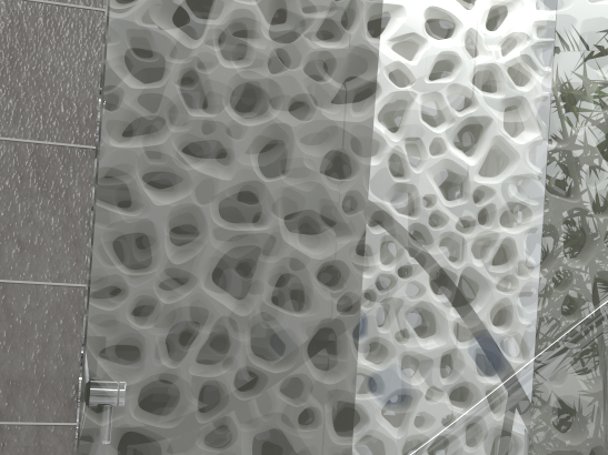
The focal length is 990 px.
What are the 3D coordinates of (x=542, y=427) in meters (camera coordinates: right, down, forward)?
(0.27, 0.22, 1.08)

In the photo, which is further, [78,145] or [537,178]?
[537,178]

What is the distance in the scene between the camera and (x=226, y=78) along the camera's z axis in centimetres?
101

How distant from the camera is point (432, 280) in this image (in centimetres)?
105

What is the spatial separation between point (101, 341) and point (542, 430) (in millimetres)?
486

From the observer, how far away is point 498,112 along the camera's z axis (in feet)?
3.52

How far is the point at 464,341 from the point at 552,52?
1.11 ft

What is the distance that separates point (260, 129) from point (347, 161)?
96mm

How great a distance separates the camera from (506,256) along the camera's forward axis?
3.51ft

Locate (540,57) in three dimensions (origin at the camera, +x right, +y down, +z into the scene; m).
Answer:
(0.26, -0.19, 1.09)

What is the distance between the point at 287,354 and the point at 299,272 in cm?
9

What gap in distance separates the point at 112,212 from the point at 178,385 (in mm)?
182

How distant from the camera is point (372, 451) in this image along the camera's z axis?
1.03 m

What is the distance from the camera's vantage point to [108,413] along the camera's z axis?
38.2 inches

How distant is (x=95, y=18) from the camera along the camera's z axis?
0.98 metres

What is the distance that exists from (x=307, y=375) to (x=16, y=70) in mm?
409

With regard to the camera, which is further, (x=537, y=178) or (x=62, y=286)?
(x=537, y=178)

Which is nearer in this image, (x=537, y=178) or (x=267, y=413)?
(x=267, y=413)

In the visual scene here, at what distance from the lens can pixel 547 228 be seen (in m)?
1.08

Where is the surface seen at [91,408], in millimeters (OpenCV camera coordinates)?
(-204, 176, 968)

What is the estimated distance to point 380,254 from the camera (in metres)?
1.04
